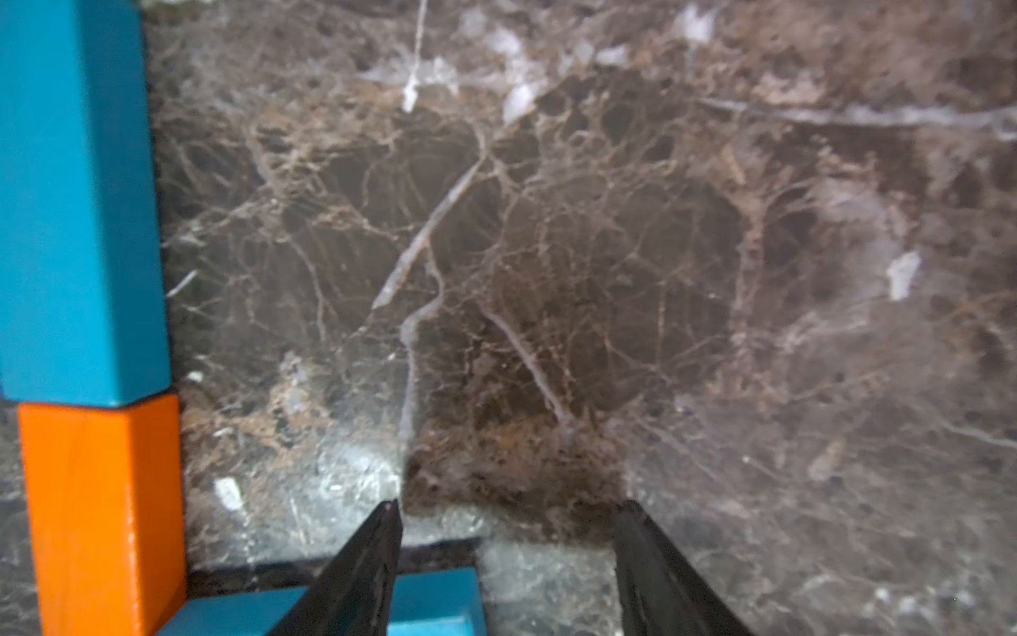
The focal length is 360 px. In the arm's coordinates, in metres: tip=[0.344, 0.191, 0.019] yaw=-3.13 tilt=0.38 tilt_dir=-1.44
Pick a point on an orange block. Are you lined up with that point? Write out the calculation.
Orange block: at (100, 458)
Going straight down, the gripper lands at: (508, 507)
Gap right in the picture ≈ -0.100 m
Gap up in the picture ≈ 0.019 m
Picture right, in the arm's axes = (cos(yaw), sin(yaw)) = (cos(-3.13), sin(-3.13)) = (-1.000, -0.012)
Picture up, in the arm's axes = (-sin(yaw), cos(yaw)) = (0.012, -1.000)
Move = gap right × picture right + gap up × picture up = -0.100 × (-1.000, -0.012) + 0.019 × (0.012, -1.000) = (0.100, -0.018) m
Goal = tip + move = (0.344, 0.191) + (0.100, -0.018) = (0.444, 0.173) m
Length of the move = √(0.100² + (-0.018)²) = 0.102 m
Lined up (within 0.02 m)? 0.102 ≥ 0.02, so no
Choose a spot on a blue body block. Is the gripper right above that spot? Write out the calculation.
Blue body block: at (82, 312)
Going straight down, the gripper lands at: (508, 507)
Gap right in the picture ≈ -0.097 m
Gap up in the picture ≈ 0.052 m
Picture right, in the arm's axes = (cos(yaw), sin(yaw)) = (cos(-3.13), sin(-3.13)) = (-1.000, -0.012)
Picture up, in the arm's axes = (-sin(yaw), cos(yaw)) = (0.012, -1.000)
Move = gap right × picture right + gap up × picture up = -0.097 × (-1.000, -0.012) + 0.052 × (0.012, -1.000) = (0.098, -0.051) m
Goal = tip + move = (0.344, 0.191) + (0.098, -0.051) = (0.442, 0.140) m
Length of the move = √(0.098² + (-0.051)²) = 0.110 m
Lined up (within 0.02 m)? 0.110 ≥ 0.02, so no
